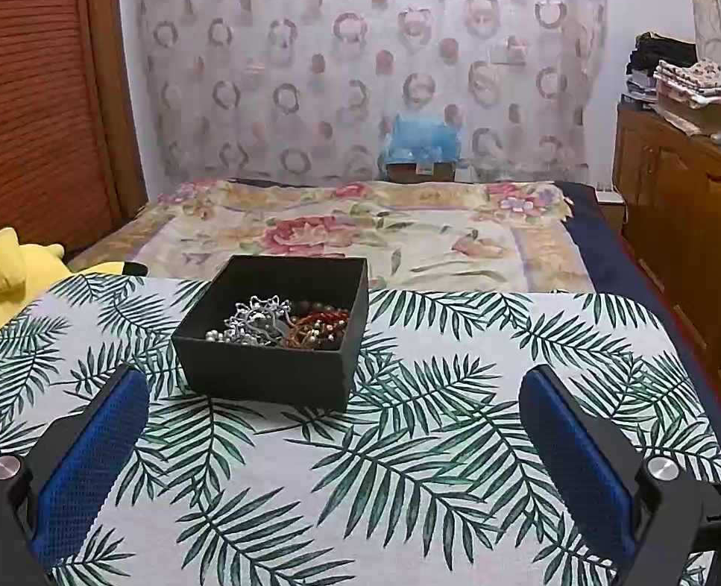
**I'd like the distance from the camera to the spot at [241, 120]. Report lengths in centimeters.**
Approximately 212.1 cm

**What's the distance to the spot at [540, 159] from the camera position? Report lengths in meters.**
Approximately 2.011 m

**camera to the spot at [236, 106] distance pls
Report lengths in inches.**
Approximately 82.3 in

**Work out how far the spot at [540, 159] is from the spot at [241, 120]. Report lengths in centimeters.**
Approximately 147.7 cm

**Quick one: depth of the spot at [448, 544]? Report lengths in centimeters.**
Approximately 23.3 cm

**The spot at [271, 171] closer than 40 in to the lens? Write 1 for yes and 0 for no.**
0

